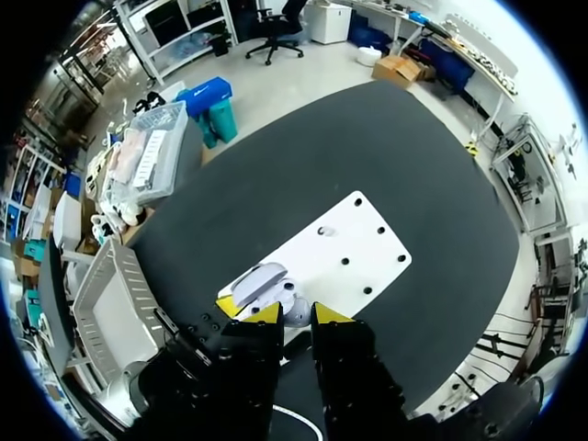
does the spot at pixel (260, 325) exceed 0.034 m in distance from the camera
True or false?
true
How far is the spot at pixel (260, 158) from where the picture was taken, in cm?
35.0 cm or so.
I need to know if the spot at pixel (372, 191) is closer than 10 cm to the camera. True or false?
false
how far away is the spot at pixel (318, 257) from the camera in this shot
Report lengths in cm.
Looks like 29.8 cm.
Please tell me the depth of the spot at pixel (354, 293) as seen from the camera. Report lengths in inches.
It's roughly 11.2 in from the lens.
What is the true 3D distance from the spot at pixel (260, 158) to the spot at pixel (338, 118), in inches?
About 7.7 in apart.
